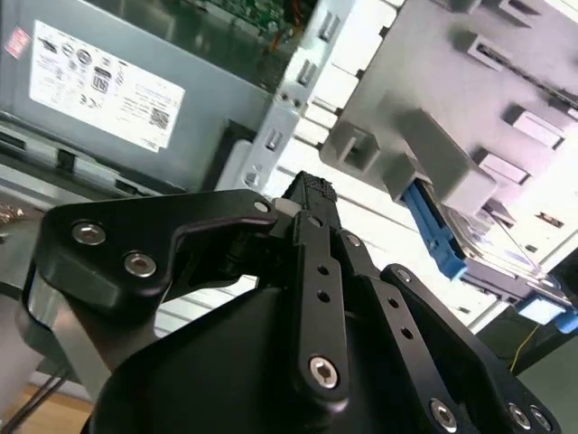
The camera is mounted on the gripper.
distance camera pixel (174, 177)
Round it. Answer in a sentence.

It's roughly 22 cm from the lens.

In this picture, how far from the camera is pixel (106, 218)? Round it. Tell me briefly.

Estimated at 8 cm.

What is the range offset of pixel (428, 39) behind pixel (325, 393)? Round it. Answer in a sentence.

It's 25 cm deeper.

How long would a straight line from pixel (428, 39) to pixel (408, 115) be? Round it. Tell me briefly.

Best guess: 7 cm.

Looking at this photo, what's the depth of pixel (536, 379)? Round it. Tell me briefly.

Approximately 169 cm.

Range to pixel (408, 115)? Round it. Answer in a sentence.

I'd estimate 34 cm.

